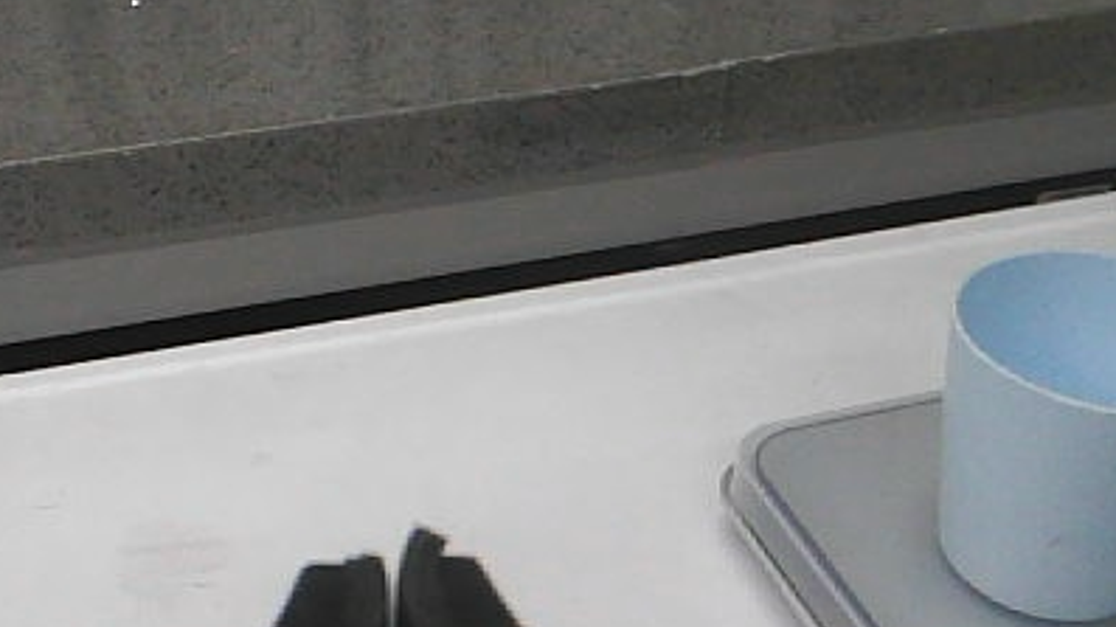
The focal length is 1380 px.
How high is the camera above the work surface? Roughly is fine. It's 33 cm up.
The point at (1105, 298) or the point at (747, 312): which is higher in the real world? The point at (1105, 298) is higher.
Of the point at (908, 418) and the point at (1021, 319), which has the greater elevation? The point at (1021, 319) is higher.
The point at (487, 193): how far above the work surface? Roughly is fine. Its height is 5 cm.
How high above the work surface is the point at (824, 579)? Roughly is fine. It's 3 cm up.
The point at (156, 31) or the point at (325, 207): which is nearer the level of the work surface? It's the point at (325, 207).
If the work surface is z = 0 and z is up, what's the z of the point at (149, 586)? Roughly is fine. It's 0 cm up.
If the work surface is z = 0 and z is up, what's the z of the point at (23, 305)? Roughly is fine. It's 3 cm up.
